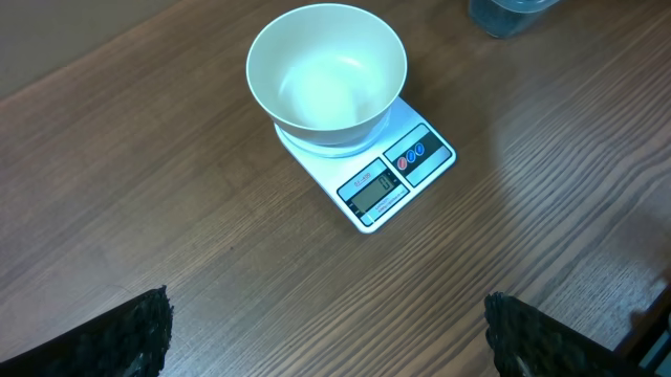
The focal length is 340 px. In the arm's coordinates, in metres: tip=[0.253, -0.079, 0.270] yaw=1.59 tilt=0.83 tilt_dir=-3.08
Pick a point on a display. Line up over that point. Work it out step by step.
Display: at (381, 186)
Going straight down, the gripper lands at: (347, 318)
Error right in the picture ≈ 0.039 m
Error up in the picture ≈ 0.142 m
Picture right, in the arm's axes = (cos(yaw), sin(yaw)) = (cos(1.59), sin(1.59)) = (-0.019, 1.000)
Picture up, in the arm's axes = (-sin(yaw), cos(yaw)) = (-1.000, -0.019)
Move = error right * picture right + error up * picture up = 0.039 * (-0.019, 1.000) + 0.142 * (-1.000, -0.019) = (-0.143, 0.036) m
Target = tip + move = (0.253, -0.079) + (-0.143, 0.036) = (0.110, -0.043) m
Distance to move = sqrt((-0.143)^2 + 0.036^2) = 0.147 m
Lined up before moving (within 0.02 m)? 0.147 >= 0.02, so no
